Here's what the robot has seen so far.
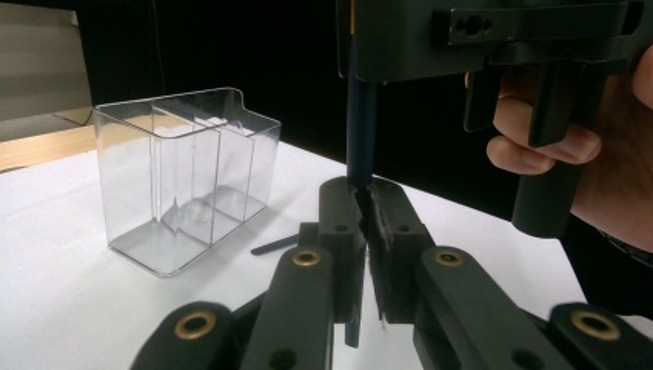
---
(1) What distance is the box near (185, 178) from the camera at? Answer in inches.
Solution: 7.8
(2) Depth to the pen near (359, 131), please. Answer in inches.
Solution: 3.4
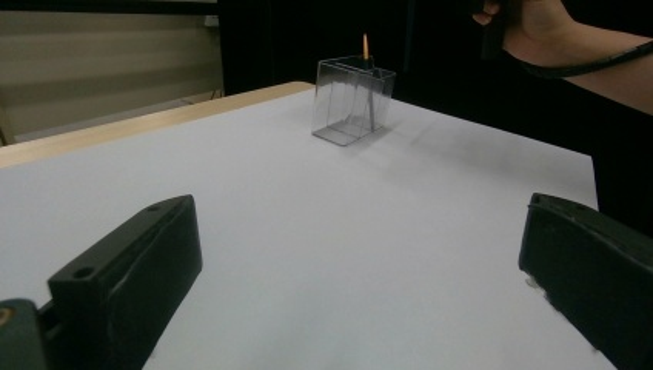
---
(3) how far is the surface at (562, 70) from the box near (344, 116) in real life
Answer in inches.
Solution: 10.2
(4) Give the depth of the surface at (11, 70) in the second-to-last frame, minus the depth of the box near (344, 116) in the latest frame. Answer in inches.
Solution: 30.5
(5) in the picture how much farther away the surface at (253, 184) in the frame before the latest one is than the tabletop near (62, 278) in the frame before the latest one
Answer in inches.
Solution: 2.9
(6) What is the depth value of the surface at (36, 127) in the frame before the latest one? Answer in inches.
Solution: 54.4
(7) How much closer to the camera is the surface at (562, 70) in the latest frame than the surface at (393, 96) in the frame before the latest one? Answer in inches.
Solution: 16.8
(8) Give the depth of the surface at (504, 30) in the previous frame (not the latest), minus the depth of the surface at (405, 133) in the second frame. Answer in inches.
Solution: -17.5
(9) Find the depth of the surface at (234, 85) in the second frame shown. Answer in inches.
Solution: 58.1
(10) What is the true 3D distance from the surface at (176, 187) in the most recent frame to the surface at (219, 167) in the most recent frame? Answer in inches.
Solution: 2.2
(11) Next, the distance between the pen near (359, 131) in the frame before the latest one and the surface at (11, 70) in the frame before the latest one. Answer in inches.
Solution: 65.7
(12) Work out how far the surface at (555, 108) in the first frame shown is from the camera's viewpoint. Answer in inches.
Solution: 4.2
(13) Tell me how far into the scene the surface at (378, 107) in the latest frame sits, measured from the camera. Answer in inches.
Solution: 19.3
